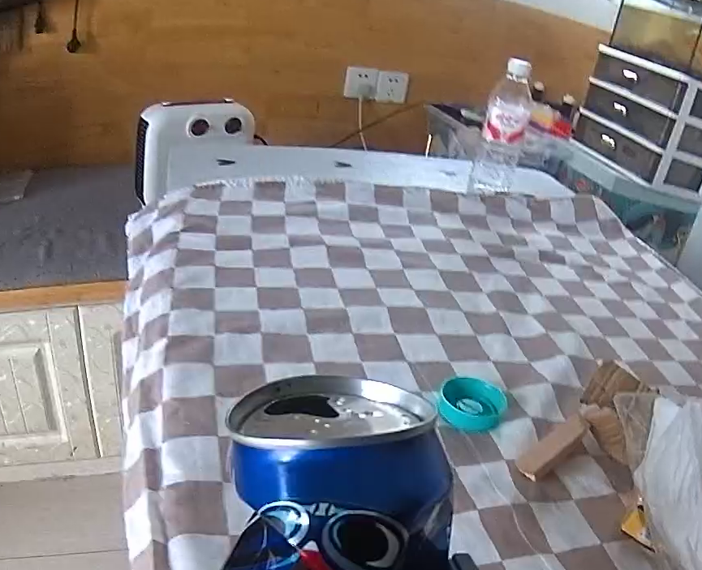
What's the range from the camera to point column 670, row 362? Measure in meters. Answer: Roughly 0.551 m.
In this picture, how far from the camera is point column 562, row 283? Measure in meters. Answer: Close to 0.667 m.
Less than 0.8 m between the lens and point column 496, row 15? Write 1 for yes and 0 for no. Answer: 0
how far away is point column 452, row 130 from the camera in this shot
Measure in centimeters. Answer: About 146.0 cm.
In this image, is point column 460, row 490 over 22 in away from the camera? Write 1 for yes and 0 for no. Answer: 0
